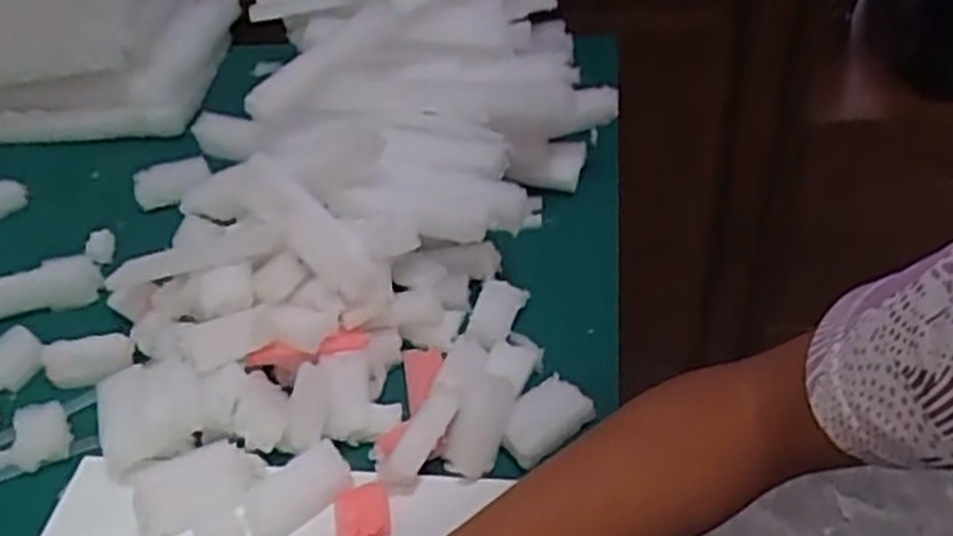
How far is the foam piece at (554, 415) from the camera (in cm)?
50.5
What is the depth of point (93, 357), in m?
0.564
